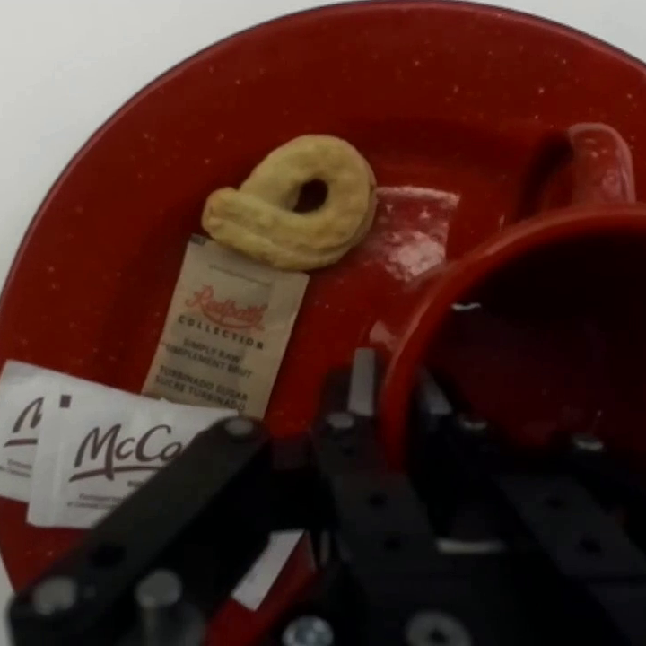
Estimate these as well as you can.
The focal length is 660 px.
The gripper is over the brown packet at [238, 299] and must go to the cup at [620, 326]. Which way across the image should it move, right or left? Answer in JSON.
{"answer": "right"}
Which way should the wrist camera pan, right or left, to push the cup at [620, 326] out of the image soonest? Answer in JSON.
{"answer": "left"}
